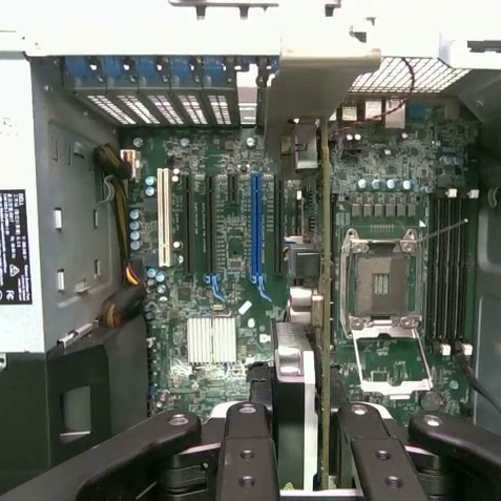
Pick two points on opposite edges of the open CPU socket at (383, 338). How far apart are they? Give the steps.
Physical size: about 13.6 cm
Edges: (377, 240), (388, 395)
Size in the image = sqrt((388 - 377)^2 + (395 - 240)^2) = 155 px
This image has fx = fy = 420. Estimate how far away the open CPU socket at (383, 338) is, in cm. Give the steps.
Depth = focal length * physical size / size in the image = 420 * 13.6 / 155 = 36.9 cm
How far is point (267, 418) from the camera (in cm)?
10.6
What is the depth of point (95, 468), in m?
0.08
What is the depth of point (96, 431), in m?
0.26
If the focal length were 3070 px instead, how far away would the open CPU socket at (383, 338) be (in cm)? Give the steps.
Depth = focal length * physical size / size in the image = 3070 * 13.6 / 155 = 269.4 cm
